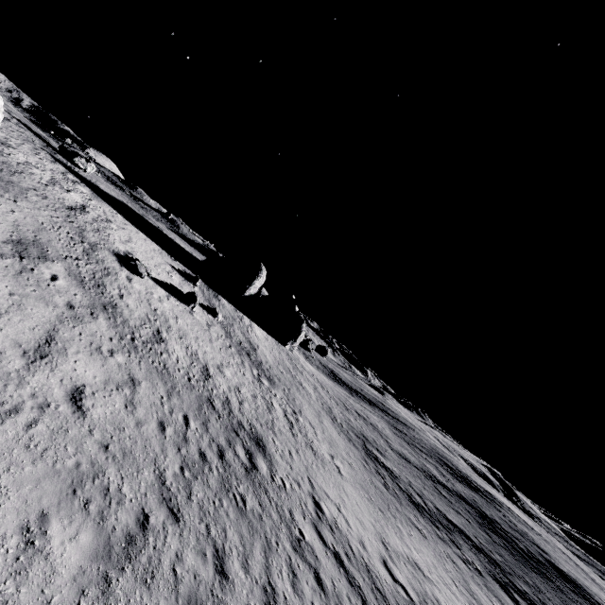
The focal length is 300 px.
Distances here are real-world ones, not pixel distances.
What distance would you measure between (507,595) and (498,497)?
44.7 meters

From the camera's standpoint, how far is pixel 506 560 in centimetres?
3053

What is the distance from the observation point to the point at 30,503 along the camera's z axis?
632 cm

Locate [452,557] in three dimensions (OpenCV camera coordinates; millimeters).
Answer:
(11384, 19357, 22984)

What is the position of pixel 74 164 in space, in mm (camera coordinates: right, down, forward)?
(-23336, -14156, 30922)

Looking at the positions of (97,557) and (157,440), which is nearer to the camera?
(97,557)

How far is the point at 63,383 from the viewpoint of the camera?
948 cm

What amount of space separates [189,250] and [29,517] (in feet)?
152

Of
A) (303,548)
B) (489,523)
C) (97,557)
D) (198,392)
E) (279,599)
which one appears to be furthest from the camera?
(489,523)

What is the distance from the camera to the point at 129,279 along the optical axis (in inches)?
797

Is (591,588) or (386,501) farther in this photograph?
(591,588)

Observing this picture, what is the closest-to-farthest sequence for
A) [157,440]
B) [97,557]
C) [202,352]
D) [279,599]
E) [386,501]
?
1. [97,557]
2. [279,599]
3. [157,440]
4. [202,352]
5. [386,501]

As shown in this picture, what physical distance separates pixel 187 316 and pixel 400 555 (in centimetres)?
2127

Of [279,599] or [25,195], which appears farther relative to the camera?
[25,195]

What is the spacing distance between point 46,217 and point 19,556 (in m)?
17.4

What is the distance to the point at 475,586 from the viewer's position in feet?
69.2

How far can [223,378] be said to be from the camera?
2042 centimetres

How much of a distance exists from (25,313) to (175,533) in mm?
8770

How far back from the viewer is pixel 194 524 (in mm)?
9047

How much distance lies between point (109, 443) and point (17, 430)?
92.7 inches

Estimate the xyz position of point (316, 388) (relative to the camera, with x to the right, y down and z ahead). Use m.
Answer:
(1.89, 11.90, 41.62)

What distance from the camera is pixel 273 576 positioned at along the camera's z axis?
970cm

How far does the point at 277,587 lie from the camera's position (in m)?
9.44
